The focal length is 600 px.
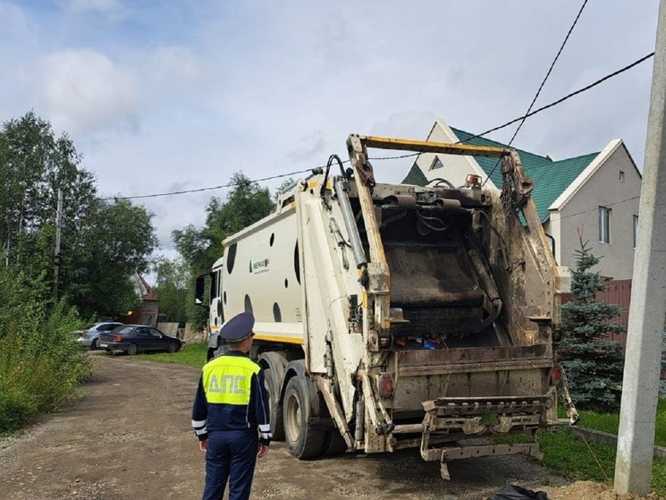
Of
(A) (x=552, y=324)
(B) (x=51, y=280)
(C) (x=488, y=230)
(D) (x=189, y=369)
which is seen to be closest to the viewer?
(A) (x=552, y=324)

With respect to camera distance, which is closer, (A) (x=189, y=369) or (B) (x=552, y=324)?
(B) (x=552, y=324)

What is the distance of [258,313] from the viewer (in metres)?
8.36

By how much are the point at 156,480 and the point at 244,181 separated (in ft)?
64.9

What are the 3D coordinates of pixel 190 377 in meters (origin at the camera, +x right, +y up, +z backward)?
(-3.58, -3.22, -15.01)

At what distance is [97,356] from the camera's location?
70.5 ft

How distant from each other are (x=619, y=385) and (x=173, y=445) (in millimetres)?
5994

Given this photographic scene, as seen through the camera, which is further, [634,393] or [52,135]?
[52,135]

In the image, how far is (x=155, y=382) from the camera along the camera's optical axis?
13.9 meters

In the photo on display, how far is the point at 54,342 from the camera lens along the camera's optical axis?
38.1 ft

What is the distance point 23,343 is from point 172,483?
6286 mm

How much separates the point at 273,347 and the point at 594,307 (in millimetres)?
4540

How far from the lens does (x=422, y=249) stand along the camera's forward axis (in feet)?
21.4

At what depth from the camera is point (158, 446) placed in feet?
23.6

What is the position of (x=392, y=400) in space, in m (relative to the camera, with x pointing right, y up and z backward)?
(0.49, -1.22, -4.83)

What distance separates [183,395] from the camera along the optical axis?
1158 cm

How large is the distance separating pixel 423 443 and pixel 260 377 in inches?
59.5

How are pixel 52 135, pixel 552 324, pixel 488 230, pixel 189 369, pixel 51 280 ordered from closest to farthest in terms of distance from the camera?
pixel 552 324, pixel 488 230, pixel 189 369, pixel 51 280, pixel 52 135

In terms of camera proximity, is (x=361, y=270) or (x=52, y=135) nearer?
(x=361, y=270)

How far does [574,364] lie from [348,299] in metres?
4.63

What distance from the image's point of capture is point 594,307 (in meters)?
8.44

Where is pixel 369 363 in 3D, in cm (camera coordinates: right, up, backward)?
(30, -92, -483)

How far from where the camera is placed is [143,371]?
16527 mm
